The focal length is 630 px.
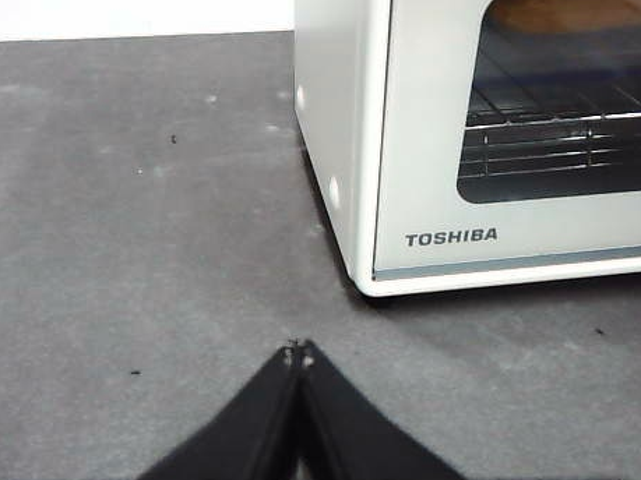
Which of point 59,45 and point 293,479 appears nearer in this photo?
point 293,479

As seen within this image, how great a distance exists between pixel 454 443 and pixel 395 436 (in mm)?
172

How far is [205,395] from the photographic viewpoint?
0.877 feet

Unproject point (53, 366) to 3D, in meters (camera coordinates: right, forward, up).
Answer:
(-0.119, 0.280, -0.056)

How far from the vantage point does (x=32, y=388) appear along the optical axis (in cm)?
26.9

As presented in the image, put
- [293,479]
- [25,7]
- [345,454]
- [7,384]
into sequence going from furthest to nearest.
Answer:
[25,7] → [7,384] → [293,479] → [345,454]

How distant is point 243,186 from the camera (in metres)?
0.413

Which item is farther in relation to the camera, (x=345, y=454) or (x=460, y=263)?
(x=460, y=263)

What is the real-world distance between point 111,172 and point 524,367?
0.956 ft

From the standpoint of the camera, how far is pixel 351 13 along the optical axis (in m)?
0.239

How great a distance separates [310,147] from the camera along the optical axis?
1.239 feet

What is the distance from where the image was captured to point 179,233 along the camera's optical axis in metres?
0.367

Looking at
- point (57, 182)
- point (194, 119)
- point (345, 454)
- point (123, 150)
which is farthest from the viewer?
point (194, 119)

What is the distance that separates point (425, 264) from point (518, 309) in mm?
64

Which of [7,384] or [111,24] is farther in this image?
[111,24]

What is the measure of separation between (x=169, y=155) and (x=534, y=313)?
0.269 metres

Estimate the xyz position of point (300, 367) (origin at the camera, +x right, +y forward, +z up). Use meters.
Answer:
(-0.004, 0.114, -0.023)

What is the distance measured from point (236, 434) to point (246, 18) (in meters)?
0.661

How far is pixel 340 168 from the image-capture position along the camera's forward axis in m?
0.288

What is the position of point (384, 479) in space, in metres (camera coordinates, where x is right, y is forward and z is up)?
(0.008, 0.079, -0.029)

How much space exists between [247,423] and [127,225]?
0.301 metres

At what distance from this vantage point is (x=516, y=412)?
0.859 feet

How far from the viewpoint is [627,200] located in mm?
282
